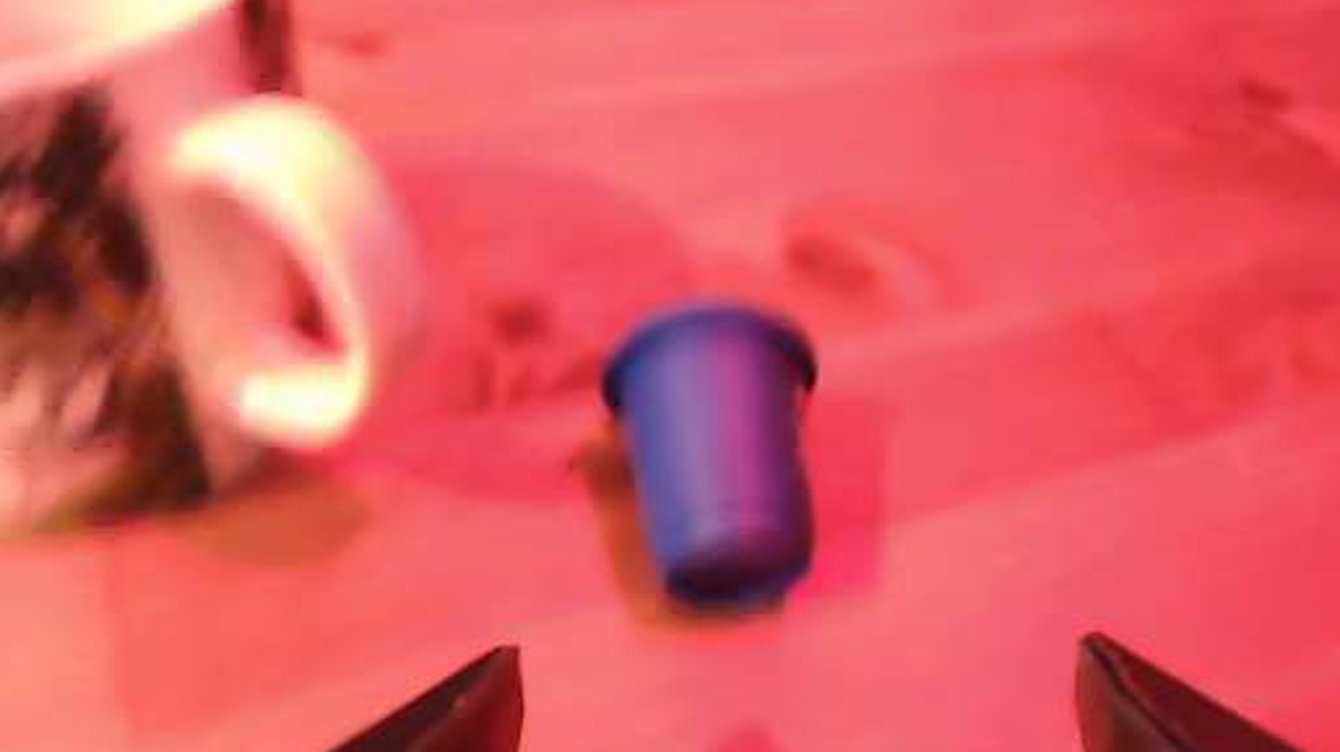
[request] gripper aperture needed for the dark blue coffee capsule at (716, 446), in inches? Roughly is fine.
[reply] 1 in.
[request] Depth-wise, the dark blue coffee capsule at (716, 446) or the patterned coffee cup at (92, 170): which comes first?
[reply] The patterned coffee cup.
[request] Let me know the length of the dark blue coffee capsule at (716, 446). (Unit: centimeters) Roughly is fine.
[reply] 5 cm.
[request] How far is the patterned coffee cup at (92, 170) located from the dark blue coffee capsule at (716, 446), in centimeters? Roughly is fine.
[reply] 9 cm.
